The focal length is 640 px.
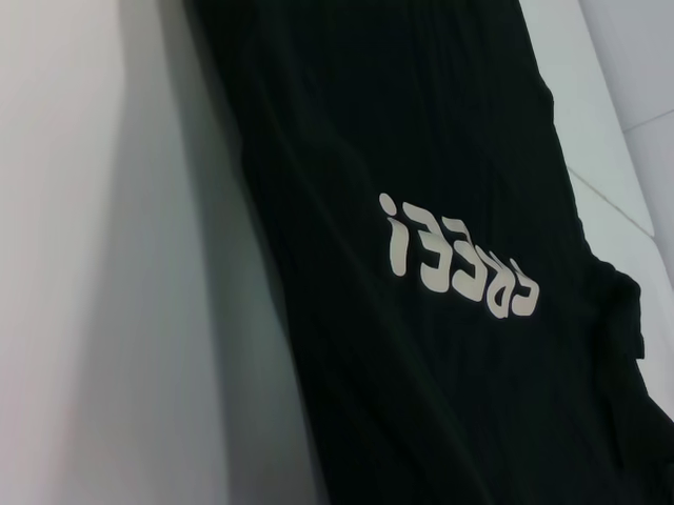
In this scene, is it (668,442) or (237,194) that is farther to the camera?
(668,442)

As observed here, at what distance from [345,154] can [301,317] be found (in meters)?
0.090

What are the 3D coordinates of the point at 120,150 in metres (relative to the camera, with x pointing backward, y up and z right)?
(-0.216, 0.035, -0.070)

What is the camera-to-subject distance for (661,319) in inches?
29.62

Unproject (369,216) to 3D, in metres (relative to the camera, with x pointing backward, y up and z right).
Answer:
(-0.296, 0.019, 0.018)

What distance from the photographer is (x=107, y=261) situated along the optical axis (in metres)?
0.197

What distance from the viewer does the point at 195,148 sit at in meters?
0.244

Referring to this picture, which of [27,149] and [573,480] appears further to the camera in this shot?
[573,480]

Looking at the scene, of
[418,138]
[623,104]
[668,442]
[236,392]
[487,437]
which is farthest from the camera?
[623,104]

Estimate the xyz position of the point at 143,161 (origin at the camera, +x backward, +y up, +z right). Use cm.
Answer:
(-22.2, 3.3, -6.4)

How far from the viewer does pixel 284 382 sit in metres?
0.240

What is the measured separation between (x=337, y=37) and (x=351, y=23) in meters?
0.024

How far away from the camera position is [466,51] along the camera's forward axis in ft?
1.660

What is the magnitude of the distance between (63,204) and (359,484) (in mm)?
136

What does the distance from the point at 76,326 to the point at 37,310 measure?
1.2 centimetres

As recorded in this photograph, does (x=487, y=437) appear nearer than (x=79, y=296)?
No

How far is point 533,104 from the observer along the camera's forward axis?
600 millimetres

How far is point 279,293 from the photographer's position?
0.254m

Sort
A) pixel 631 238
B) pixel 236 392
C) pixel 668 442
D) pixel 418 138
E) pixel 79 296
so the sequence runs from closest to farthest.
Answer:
pixel 79 296, pixel 236 392, pixel 418 138, pixel 668 442, pixel 631 238

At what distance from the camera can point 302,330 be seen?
242 millimetres

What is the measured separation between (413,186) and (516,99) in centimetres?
25.1

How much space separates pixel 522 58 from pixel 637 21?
45.9 cm

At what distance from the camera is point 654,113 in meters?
0.922
